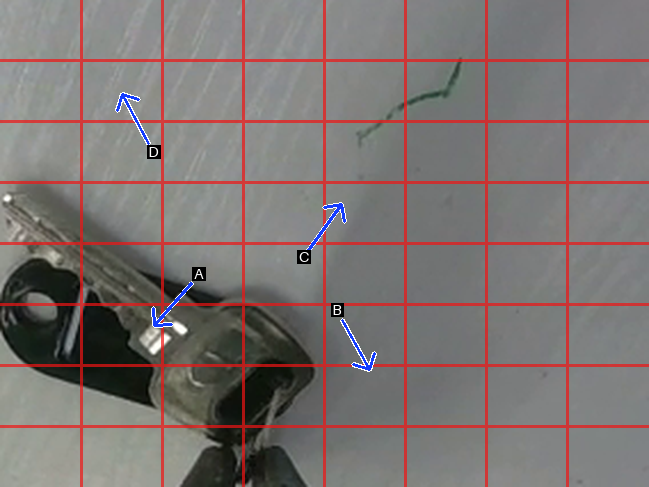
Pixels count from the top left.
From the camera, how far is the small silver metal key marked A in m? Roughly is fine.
0.13
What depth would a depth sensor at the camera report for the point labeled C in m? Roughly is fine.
0.13
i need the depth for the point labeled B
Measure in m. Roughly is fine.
0.14
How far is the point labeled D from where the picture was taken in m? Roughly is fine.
0.12
